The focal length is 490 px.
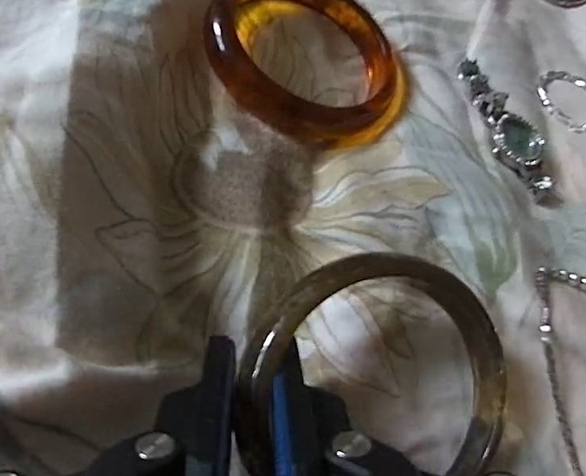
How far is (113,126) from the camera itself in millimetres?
129

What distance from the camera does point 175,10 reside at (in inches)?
6.11

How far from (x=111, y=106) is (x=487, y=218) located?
12.6 centimetres

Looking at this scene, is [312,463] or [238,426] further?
[238,426]

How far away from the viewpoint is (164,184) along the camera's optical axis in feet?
0.460

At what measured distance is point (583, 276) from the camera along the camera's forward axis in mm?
159

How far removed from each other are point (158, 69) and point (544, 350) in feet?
0.506

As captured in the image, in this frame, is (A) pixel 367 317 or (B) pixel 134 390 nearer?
(B) pixel 134 390

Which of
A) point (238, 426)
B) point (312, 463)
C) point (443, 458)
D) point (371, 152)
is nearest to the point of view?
point (312, 463)

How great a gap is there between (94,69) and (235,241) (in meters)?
0.065

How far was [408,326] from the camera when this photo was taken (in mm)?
140

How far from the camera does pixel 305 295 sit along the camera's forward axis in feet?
0.376

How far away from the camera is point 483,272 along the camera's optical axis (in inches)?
5.98

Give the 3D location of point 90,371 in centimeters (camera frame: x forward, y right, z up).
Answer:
(10.0, -4.4, -3.0)

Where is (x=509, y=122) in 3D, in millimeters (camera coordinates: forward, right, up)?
(186, 90, 47)

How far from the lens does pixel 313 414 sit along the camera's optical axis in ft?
0.298

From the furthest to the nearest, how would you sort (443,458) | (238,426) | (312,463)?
1. (443,458)
2. (238,426)
3. (312,463)

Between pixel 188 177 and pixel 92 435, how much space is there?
0.264ft

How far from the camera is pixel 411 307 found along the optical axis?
143 mm

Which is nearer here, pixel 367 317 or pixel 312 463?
pixel 312 463

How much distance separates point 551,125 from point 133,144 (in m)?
0.175

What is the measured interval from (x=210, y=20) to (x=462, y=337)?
13.3cm

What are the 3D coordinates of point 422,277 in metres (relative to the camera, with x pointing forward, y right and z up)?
(0.127, 0.034, -0.010)
